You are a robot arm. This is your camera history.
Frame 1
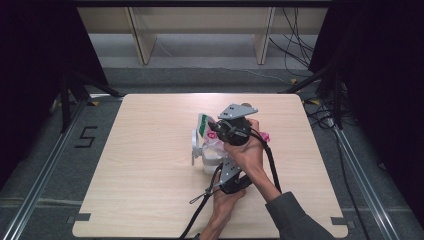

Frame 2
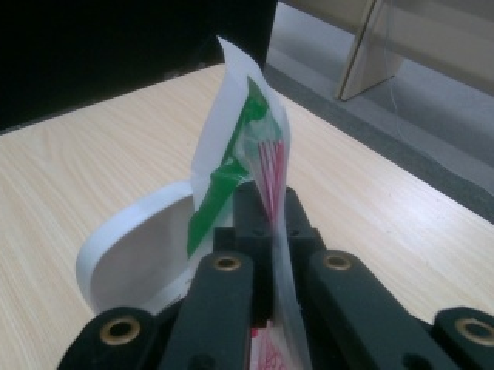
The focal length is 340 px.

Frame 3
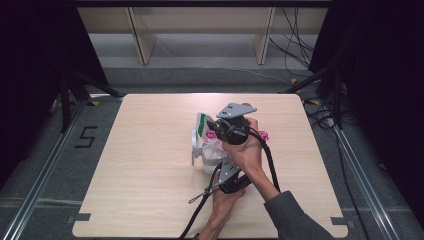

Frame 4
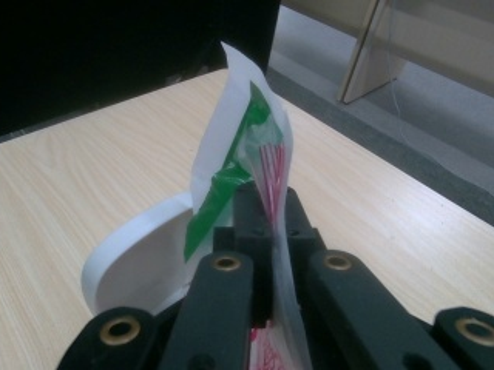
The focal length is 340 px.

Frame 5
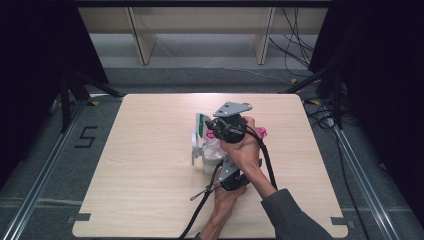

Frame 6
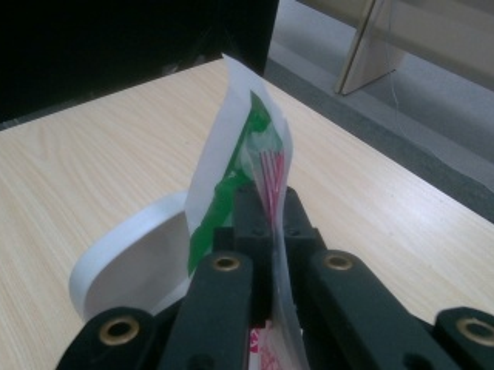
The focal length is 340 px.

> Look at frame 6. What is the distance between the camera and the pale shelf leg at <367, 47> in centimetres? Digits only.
164.0
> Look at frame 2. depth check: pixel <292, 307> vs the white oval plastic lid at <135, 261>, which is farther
white oval plastic lid at <135, 261>
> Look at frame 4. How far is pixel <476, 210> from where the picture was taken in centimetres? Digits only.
138.7
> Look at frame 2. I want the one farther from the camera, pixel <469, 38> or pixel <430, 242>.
pixel <469, 38>
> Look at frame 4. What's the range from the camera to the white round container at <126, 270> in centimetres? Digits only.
13.9
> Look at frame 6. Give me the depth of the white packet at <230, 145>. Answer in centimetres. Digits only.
12.0
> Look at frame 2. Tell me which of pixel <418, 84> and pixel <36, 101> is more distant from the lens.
pixel <418, 84>
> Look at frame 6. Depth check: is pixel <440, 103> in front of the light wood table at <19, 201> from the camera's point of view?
no
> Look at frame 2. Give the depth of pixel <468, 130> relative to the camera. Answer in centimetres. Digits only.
178.1
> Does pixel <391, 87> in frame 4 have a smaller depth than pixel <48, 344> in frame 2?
no
